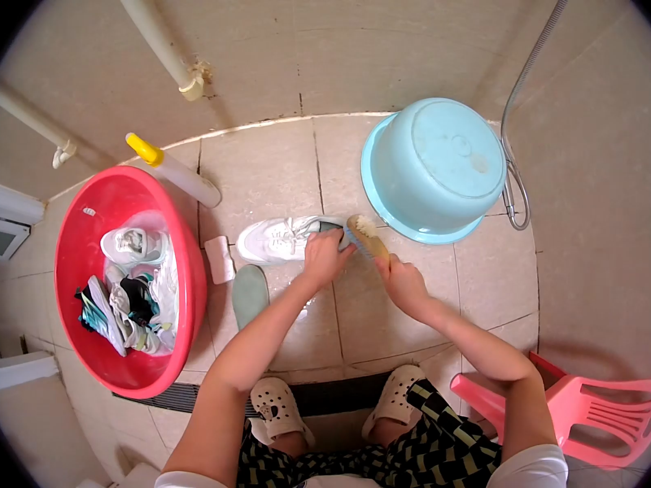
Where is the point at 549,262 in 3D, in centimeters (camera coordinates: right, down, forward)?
(65.7, 5.3, 51.7)

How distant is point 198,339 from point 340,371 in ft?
1.209

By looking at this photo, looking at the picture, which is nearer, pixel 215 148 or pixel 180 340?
pixel 180 340

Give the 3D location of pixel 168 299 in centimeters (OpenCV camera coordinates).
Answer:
(-33.3, 11.6, 44.7)

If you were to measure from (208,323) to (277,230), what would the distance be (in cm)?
30.8

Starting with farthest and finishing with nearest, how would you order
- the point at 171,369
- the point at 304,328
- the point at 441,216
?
the point at 304,328
the point at 441,216
the point at 171,369

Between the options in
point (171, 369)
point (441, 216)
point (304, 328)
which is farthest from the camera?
point (304, 328)

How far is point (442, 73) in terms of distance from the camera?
44.4 centimetres

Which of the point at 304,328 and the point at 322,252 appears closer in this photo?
the point at 322,252

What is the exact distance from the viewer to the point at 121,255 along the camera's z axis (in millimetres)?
509

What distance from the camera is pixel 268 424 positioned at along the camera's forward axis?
1.568 feet

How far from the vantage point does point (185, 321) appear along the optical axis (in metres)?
0.366

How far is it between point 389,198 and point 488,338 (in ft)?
1.233

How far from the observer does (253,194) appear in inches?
23.34

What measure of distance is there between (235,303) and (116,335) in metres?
0.357

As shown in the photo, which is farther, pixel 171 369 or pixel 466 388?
pixel 466 388

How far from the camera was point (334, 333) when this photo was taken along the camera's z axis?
55.8cm

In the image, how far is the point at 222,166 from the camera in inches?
23.61

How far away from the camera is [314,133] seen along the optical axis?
23.91 inches

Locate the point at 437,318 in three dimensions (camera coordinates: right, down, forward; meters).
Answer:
(0.174, 0.116, 0.353)

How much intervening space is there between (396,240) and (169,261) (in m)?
0.523

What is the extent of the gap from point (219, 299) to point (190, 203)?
0.257m

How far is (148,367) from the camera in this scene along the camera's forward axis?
491 millimetres
